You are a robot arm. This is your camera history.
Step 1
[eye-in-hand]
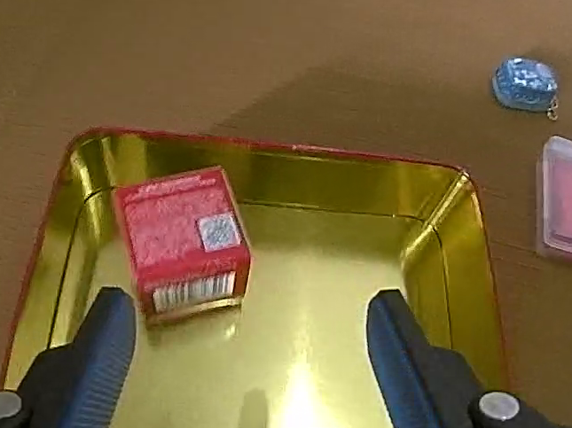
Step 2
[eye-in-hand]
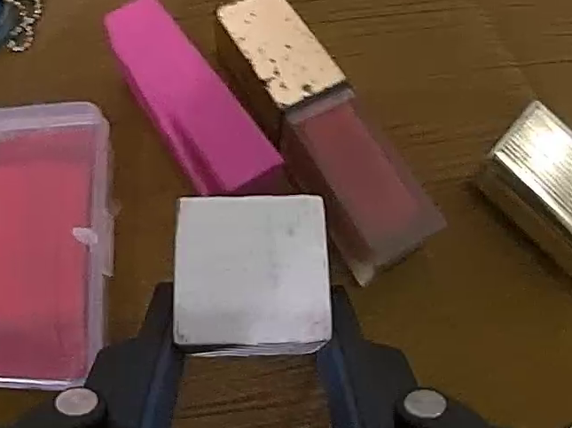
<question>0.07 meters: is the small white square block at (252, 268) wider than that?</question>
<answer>no</answer>
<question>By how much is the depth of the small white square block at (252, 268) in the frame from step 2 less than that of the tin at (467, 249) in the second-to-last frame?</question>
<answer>0.138 meters</answer>
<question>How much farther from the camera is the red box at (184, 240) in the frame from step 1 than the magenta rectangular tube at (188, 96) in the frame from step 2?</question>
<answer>0.083 meters</answer>
